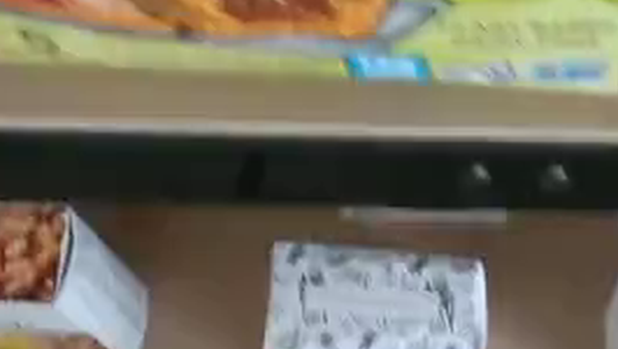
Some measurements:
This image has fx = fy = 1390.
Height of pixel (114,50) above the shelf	0.6 inches
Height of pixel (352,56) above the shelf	0.8 inches
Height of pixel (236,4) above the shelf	1.7 inches
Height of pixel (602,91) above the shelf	0.0 inches
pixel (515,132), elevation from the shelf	0.0 inches
